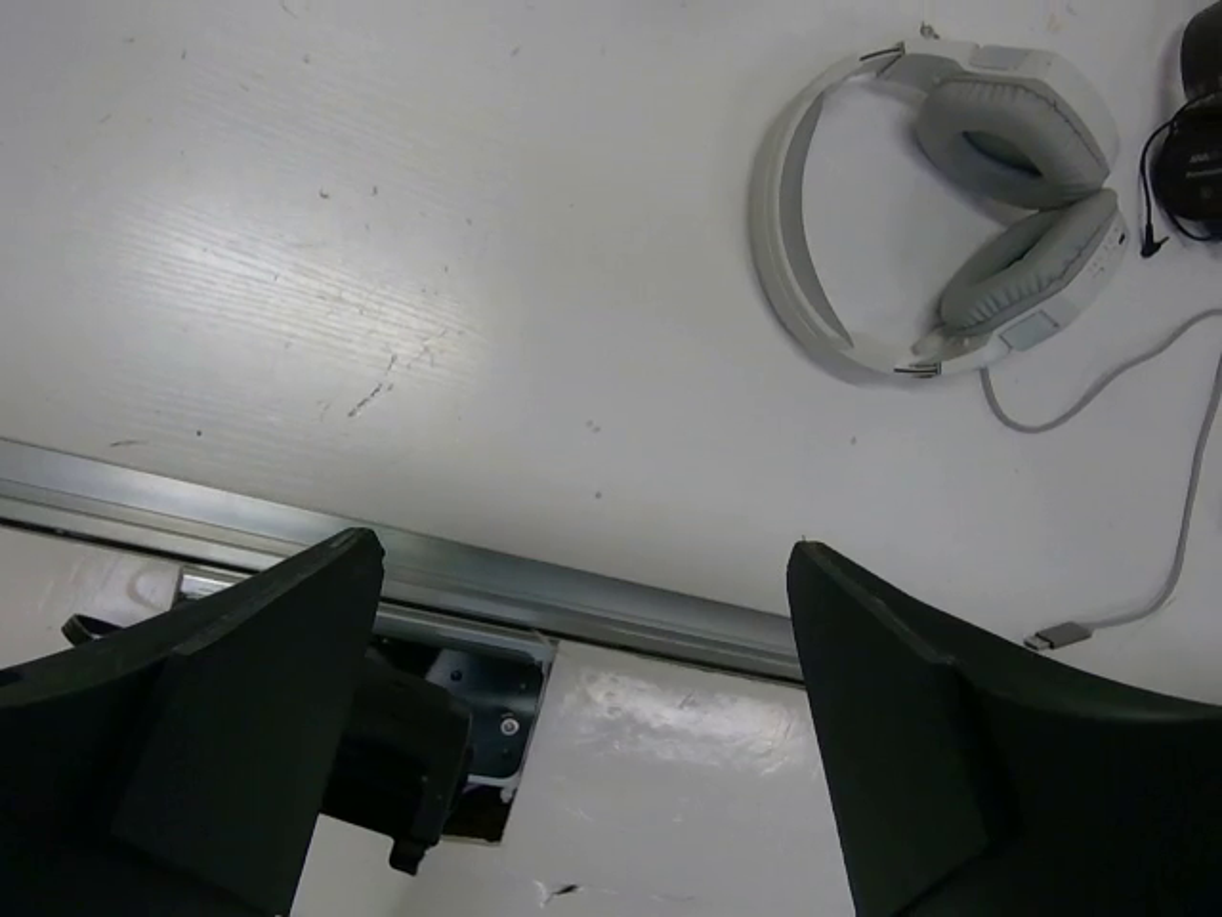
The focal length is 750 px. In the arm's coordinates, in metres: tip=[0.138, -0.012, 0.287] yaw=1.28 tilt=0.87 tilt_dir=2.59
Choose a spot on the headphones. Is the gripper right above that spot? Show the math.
Headphones: pixel (1012, 123)
Where the gripper would land: (458, 468)
Gap right in the image ≈ 0.293 m
Gap up in the image ≈ 0.192 m
Image right, in the arm's axes = (cos(yaw), sin(yaw)) = (cos(1.28), sin(1.28)) = (0.287, 0.958)
Image up, in the arm's axes = (-sin(yaw), cos(yaw)) = (-0.958, 0.287)
Move = gap right × image right + gap up × image up = 0.293 × (0.287, 0.958) + 0.192 × (-0.958, 0.287) = (-0.100, 0.336) m
Target = tip + move = (0.138, -0.012) + (-0.100, 0.336) = (0.038, 0.324) m
Distance to move = √((-0.100)² + 0.336²) = 0.351 m
Lined up (within 0.02 m)? 0.351 ≥ 0.02, so no
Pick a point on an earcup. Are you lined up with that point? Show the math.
Earcup: pixel (1045, 249)
Where the gripper would land: (458, 468)
Gap right in the image ≈ 0.322 m
Gap up in the image ≈ 0.127 m
Image right, in the arm's axes = (cos(yaw), sin(yaw)) = (cos(1.28), sin(1.28)) = (0.287, 0.958)
Image up, in the arm's axes = (-sin(yaw), cos(yaw)) = (-0.958, 0.287)
Move = gap right × image right + gap up × image up = 0.322 × (0.287, 0.958) + 0.127 × (-0.958, 0.287) = (-0.029, 0.345) m
Target = tip + move = (0.138, -0.012) + (-0.029, 0.345) = (0.109, 0.333) m
Distance to move = √((-0.029)² + 0.345²) = 0.346 m
Lined up (within 0.02 m)? 0.346 ≥ 0.02, so no
